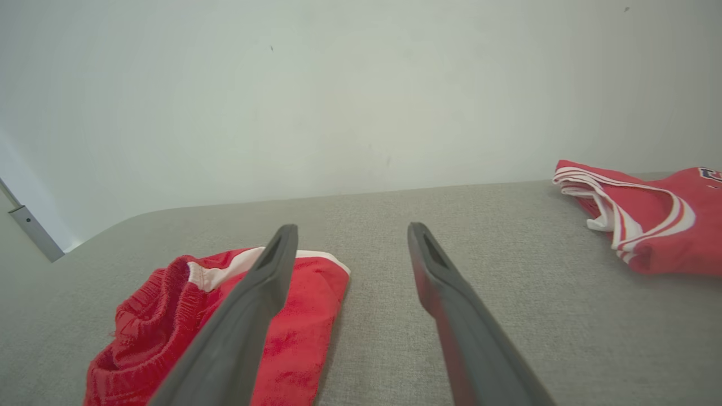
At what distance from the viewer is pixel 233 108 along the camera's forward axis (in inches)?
23.50

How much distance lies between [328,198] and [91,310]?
1.071ft

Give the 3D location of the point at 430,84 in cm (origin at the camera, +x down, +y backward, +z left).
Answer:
(-25.5, -50.0, -12.5)

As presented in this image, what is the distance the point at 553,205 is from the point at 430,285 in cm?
31.7

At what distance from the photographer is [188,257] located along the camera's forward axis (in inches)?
9.56

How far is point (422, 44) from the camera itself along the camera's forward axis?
47.2 centimetres

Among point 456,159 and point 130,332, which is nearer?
point 130,332

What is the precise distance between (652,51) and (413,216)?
481 millimetres

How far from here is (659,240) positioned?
0.617 feet

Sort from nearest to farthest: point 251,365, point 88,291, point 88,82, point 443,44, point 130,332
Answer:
point 251,365, point 130,332, point 88,291, point 443,44, point 88,82

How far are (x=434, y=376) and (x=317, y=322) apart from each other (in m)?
0.086

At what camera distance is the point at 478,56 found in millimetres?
464

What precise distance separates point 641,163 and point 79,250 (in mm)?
1023

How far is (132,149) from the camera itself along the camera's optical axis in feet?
2.290

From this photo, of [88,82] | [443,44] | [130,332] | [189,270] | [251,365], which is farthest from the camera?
[88,82]

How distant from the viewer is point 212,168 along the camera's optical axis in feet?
2.234

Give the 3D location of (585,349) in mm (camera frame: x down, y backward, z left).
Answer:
(83, -175, -146)

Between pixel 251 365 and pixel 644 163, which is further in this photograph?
pixel 644 163

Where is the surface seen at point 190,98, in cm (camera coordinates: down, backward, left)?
(-28.0, -60.3, 38.2)

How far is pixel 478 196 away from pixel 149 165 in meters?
0.801

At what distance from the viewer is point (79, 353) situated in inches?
9.77

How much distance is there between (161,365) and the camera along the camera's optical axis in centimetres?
17.7

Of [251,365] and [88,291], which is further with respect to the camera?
[88,291]
